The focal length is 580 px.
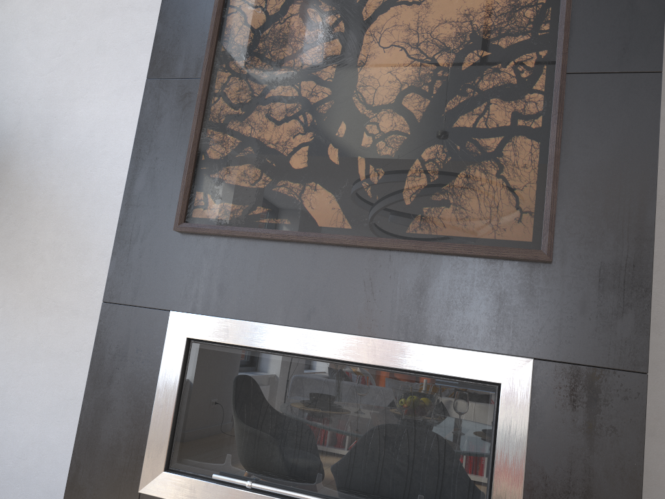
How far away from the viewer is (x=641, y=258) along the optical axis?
135 centimetres

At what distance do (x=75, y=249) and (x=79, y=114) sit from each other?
563 mm

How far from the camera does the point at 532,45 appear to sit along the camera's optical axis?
1510mm

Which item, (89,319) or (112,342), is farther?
(89,319)

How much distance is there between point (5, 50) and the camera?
100 inches

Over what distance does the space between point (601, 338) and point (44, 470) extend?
1918 millimetres

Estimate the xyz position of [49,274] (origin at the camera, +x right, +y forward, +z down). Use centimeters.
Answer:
(-110, 224, 10)

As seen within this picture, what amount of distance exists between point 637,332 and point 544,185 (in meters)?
0.41

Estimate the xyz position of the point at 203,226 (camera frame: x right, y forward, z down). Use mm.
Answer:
(-377, 1684, -67)

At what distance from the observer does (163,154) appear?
1.80 metres

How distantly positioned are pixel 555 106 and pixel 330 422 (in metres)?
0.99

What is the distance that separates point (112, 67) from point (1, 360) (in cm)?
124

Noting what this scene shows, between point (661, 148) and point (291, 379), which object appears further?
point (661, 148)

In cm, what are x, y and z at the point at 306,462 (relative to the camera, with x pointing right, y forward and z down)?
(-7, 150, 55)

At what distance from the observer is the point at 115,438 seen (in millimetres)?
1663

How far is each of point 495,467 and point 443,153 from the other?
31.2 inches

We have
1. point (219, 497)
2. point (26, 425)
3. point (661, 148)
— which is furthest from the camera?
point (26, 425)

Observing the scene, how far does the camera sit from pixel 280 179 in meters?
1.65

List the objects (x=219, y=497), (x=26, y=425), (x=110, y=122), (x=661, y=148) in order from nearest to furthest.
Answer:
(x=219, y=497), (x=661, y=148), (x=26, y=425), (x=110, y=122)

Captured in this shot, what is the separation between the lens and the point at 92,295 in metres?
2.17

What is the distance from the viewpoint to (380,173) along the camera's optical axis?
157cm

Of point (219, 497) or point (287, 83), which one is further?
point (287, 83)

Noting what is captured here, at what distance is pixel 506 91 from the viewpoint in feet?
4.94
